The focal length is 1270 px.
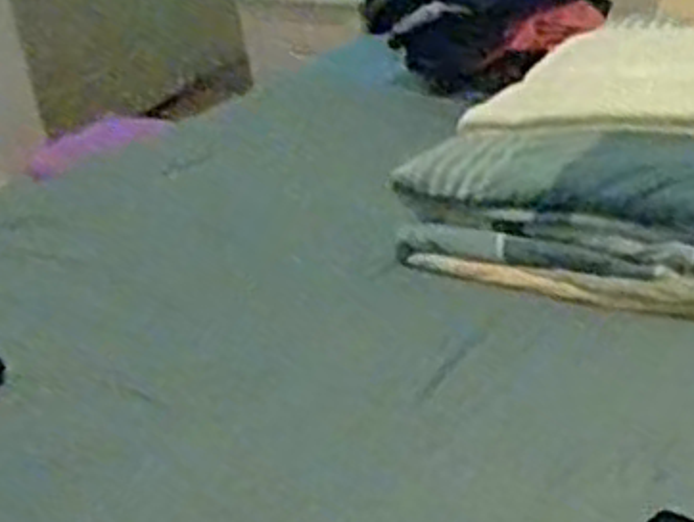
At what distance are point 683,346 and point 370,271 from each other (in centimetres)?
40.3

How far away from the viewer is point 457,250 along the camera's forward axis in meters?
1.487

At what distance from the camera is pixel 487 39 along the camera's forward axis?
82.17 inches

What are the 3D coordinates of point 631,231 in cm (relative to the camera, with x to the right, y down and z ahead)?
(31.3, -3.2, 137.4)

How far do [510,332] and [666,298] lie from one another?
6.83 inches

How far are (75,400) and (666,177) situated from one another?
65.0cm

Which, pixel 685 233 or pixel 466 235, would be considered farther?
pixel 466 235

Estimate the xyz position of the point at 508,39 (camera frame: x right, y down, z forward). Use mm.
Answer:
(271, -372, 2102)

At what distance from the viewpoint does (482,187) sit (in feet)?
5.010

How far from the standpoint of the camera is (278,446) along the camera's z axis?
1300 mm

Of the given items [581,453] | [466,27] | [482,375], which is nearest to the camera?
[581,453]

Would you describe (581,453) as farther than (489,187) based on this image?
No

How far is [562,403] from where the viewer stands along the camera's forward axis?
47.92 inches

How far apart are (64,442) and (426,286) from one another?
425 mm

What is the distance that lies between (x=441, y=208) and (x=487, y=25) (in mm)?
658

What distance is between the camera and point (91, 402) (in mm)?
1278

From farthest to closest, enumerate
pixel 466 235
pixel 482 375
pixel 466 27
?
1. pixel 466 27
2. pixel 466 235
3. pixel 482 375

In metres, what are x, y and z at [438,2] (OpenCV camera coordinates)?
(0.148, -0.421, 2.052)

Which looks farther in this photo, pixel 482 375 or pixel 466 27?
pixel 466 27

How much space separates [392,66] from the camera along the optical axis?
2.083m

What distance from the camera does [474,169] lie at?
1.534 m

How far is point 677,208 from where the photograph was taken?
133.9 centimetres

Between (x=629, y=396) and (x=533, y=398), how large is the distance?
0.109 m
